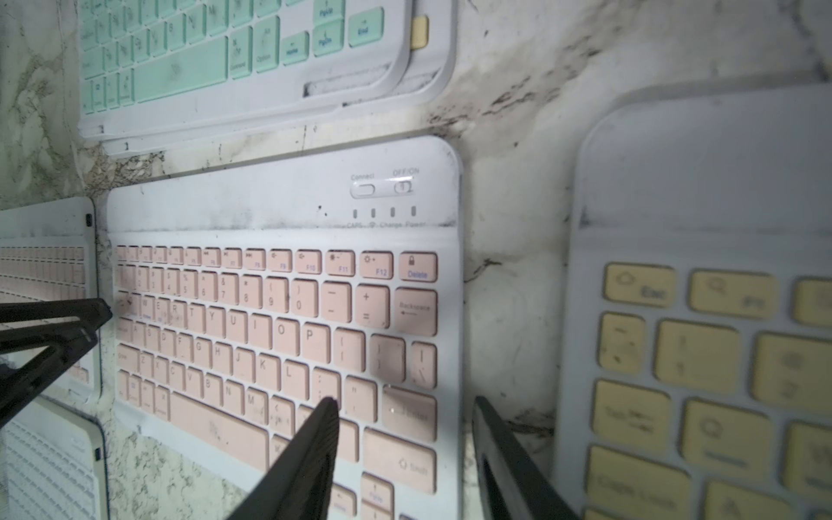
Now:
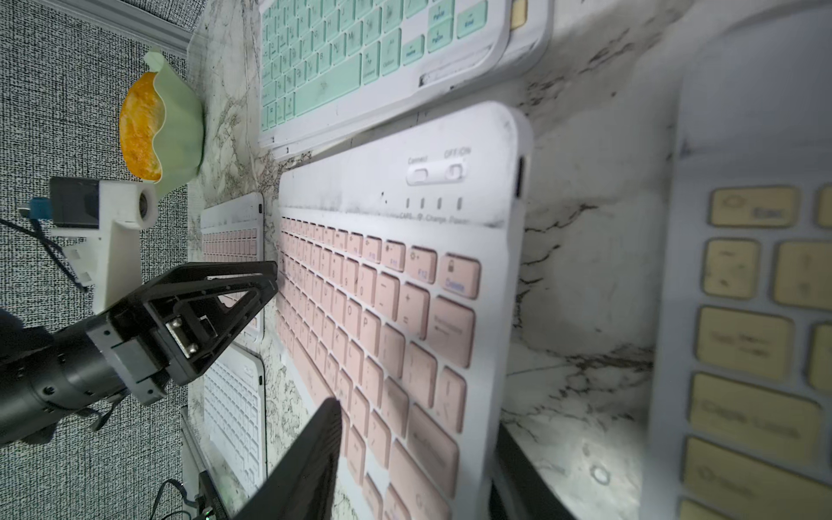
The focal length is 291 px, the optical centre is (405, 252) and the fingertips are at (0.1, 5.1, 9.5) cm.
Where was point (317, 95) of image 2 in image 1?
[166, 80]
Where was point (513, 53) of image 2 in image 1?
[413, 79]
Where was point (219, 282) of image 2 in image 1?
[7, 333]
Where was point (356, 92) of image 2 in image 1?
[221, 87]
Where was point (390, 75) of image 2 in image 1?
[267, 74]
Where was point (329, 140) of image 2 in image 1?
[189, 141]
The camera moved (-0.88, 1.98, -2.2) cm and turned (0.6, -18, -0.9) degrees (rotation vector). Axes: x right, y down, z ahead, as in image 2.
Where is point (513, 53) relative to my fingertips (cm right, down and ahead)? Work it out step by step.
Match in image 1: (413, 79)
Lens distortion: small, but non-square pixels can throw off triangulation
Estimated depth: about 11.3 cm
Right of the camera: about 4.2 cm
Down from the camera: about -7.2 cm
From the fingertips = (right, down, depth) - fingertips = (4.2, -7.2, 11.3) - (0.1, 5.1, 9.5) = (4.1, -12.3, 1.8) cm
Would closing now pinch that exact spot? no
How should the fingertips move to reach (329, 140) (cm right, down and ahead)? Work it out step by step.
Match in image 1: (189, 141)
Lens distortion: small, but non-square pixels can throw off triangulation
Estimated depth: about 20.6 cm
Right of the camera: about -5.3 cm
Down from the camera: about -7.4 cm
From the fingertips = (right, down, depth) - fingertips = (-5.3, -7.4, 20.6) - (0.1, 5.1, 9.5) = (-5.4, -12.5, 11.1) cm
Would closing now pinch that exact spot? no
